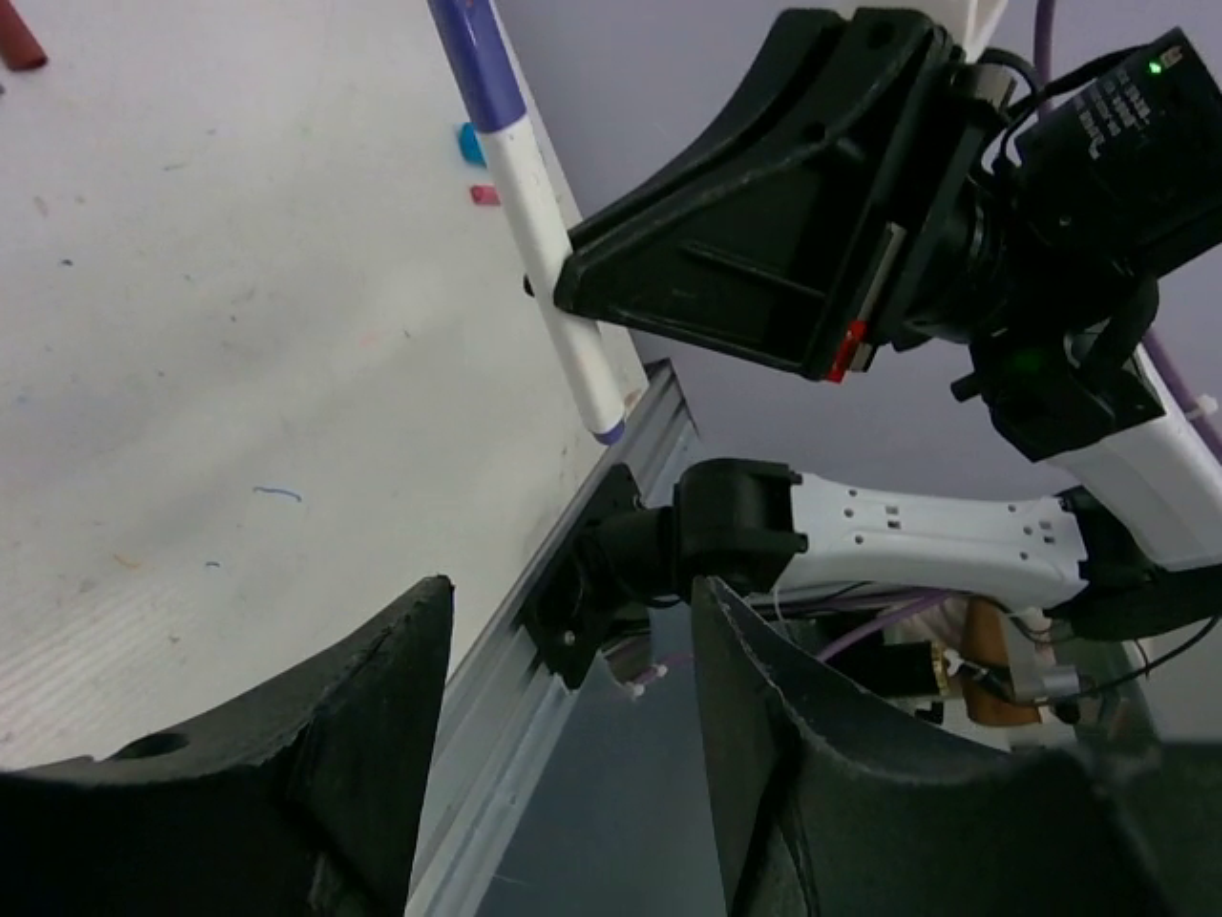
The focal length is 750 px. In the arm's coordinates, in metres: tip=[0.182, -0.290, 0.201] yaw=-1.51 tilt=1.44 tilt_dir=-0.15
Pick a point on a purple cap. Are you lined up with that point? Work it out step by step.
Purple cap: pixel (468, 29)
Where the gripper would land if it went straight down: (61, 685)
Error right in the image ≈ -0.057 m (measured parallel to the ground, though from here the point appears right of the landing spot)
Error up in the image ≈ 0.098 m
Image right, in the arm's axes = (cos(yaw), sin(yaw)) = (cos(-1.51), sin(-1.51)) = (0.061, -0.998)
Image up, in the arm's axes = (-sin(yaw), cos(yaw)) = (0.998, 0.061)
Move = error right × image right + error up × image up = -0.057 × (0.061, -0.998) + 0.098 × (0.998, 0.061) = (0.094, 0.063) m
Goal = tip + move = (0.182, -0.290) + (0.094, 0.063) = (0.276, -0.227) m
Distance to move = √(0.094² + 0.063²) = 0.113 m
Lined up (within 0.02 m)? 0.113 ≥ 0.02, so no
